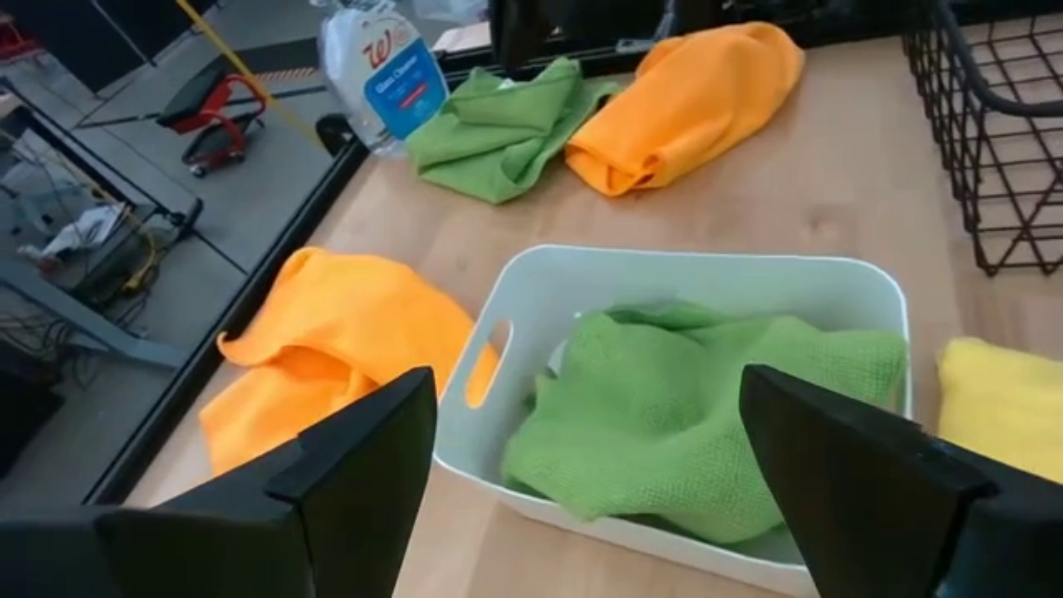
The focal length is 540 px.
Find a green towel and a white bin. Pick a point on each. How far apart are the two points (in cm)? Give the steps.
Green towel: pixel (504, 123), depth ≈ 52.6 cm
White bin: pixel (558, 283), depth ≈ 32.0 cm
Difference across the image ≈ 17.0 cm
Depth difference = 52.6 − 32.0 = 20.6 cm
Distance = √(difference across the image² + depth difference²) = √(17.0² + 20.6²) = 26.7 cm
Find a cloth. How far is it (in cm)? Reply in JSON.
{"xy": [718, 75], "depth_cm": 42.5}
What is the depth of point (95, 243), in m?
2.801
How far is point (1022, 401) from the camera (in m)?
0.227
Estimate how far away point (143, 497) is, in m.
0.407
